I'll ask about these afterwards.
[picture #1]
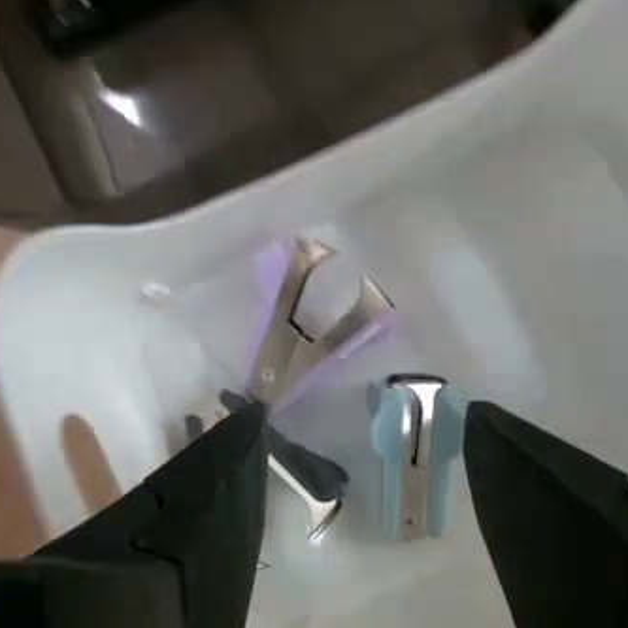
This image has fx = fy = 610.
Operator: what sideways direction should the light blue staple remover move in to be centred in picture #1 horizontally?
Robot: Left
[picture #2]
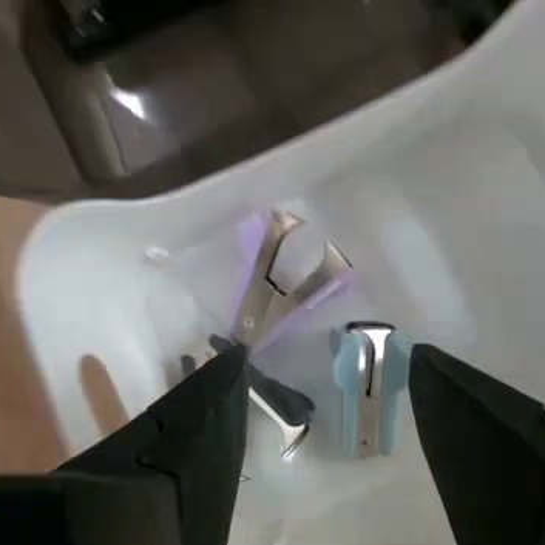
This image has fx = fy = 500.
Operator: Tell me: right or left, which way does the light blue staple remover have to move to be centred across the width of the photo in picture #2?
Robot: Left
